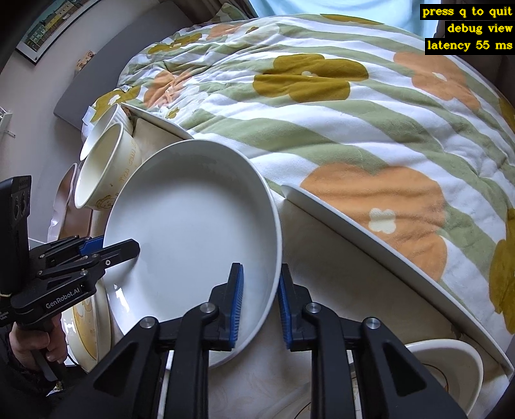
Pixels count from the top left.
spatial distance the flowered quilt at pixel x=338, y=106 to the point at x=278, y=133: 14.4 centimeters
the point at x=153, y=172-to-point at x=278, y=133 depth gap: 18.6 centimeters
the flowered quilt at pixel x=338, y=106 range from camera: 33.6 centimeters
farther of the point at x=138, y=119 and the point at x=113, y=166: The point at x=138, y=119
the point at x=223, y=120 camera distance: 43.0 centimeters
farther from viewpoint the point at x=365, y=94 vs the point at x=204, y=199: The point at x=365, y=94
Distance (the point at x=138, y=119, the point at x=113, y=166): 14.9 centimeters
